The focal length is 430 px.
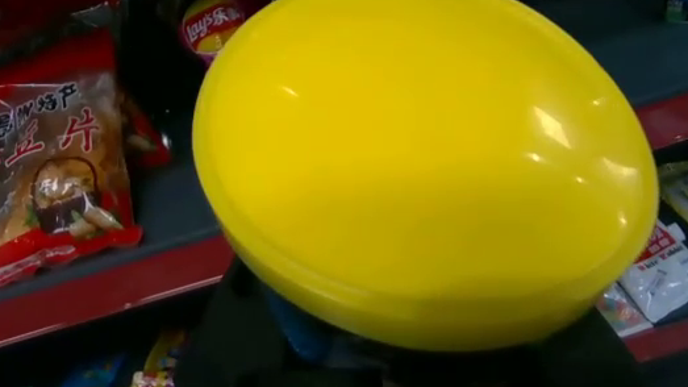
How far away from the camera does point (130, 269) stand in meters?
0.391

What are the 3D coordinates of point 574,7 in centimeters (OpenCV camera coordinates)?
(32.2, -25.9, 57.9)

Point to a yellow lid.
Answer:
(424,150)

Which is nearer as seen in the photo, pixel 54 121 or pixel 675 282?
pixel 54 121

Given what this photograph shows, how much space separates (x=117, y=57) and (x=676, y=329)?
85.7cm

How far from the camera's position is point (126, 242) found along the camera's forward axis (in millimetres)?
405

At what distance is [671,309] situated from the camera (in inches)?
24.95

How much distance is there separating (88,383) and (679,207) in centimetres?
114.8

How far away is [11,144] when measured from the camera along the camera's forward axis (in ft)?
1.453

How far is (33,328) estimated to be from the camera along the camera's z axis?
15.67 inches

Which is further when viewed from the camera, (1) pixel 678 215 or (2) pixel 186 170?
(1) pixel 678 215

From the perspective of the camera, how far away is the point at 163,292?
38.9 cm

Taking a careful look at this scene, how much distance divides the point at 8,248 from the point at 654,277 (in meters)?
0.847

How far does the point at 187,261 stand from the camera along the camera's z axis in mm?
385

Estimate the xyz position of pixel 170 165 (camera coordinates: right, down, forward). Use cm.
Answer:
(-20.9, -3.4, 52.0)

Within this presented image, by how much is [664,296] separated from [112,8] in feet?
2.877

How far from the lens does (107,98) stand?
1.558 ft
